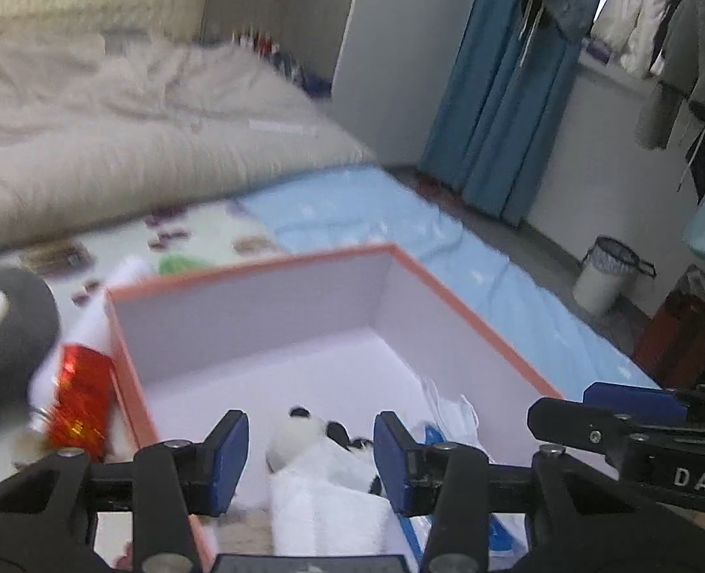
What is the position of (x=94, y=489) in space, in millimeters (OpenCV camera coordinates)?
(-52, 41, 82)

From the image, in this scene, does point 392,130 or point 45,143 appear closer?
point 45,143

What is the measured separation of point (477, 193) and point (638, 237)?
0.825 m

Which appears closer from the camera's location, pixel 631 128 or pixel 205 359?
pixel 205 359

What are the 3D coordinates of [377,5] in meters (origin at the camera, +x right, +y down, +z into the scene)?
(0.122, -1.134, 1.727)

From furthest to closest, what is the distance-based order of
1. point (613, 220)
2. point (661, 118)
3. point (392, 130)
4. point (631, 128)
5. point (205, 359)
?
point (392, 130) → point (613, 220) → point (631, 128) → point (661, 118) → point (205, 359)

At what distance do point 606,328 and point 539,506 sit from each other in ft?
6.985

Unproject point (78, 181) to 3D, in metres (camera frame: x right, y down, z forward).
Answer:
(-0.360, -0.144, 0.560)

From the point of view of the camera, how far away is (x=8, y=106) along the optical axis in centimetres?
72.9

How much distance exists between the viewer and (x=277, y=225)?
0.723 metres

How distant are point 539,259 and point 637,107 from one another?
2.881ft

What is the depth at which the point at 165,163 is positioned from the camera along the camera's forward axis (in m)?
0.650

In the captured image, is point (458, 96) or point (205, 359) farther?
point (458, 96)

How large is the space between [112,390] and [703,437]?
1.404ft

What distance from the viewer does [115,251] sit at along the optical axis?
58.1cm

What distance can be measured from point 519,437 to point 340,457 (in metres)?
0.181

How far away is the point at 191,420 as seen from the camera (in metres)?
0.412

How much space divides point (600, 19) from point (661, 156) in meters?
0.783

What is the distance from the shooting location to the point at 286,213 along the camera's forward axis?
759 mm

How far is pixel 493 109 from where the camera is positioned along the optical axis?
2.153 metres

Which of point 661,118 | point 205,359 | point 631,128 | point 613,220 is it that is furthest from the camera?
point 613,220

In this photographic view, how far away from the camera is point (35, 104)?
747 mm

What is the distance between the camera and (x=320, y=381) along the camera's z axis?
0.493 meters
